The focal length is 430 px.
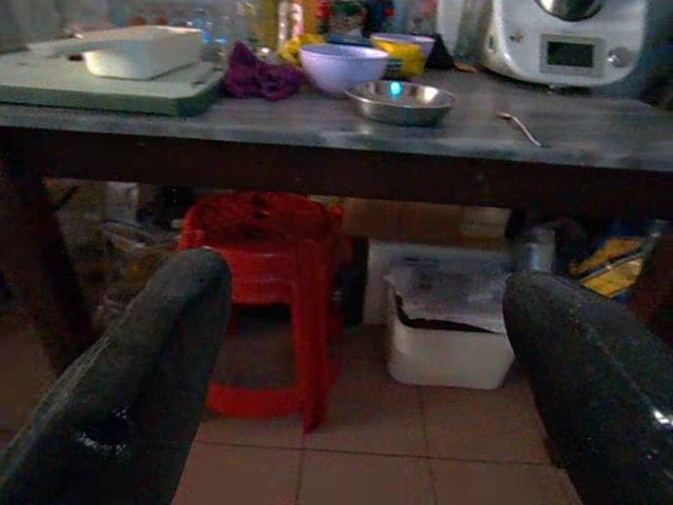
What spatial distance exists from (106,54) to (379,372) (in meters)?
0.914

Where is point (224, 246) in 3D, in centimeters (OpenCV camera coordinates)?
(-21.3, -0.5, 76.9)

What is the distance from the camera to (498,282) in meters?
1.043

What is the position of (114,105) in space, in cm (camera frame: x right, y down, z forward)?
(-28.2, -17.8, 52.3)

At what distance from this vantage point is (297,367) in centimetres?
89.2

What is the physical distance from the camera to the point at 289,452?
3.039ft

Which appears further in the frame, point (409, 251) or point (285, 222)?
point (409, 251)

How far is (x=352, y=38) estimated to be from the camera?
2.665 feet

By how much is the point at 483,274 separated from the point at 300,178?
672 millimetres

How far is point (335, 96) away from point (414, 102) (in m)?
0.126

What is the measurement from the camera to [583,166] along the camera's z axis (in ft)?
1.726

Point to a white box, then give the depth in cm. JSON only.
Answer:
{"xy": [447, 337], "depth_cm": 98.9}

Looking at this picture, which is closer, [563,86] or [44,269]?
[44,269]

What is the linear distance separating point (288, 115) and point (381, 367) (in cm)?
78.0

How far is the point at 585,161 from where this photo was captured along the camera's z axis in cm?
51.5

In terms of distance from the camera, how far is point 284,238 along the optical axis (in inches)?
31.74

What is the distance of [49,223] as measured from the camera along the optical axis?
659mm

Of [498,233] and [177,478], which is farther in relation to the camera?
[498,233]
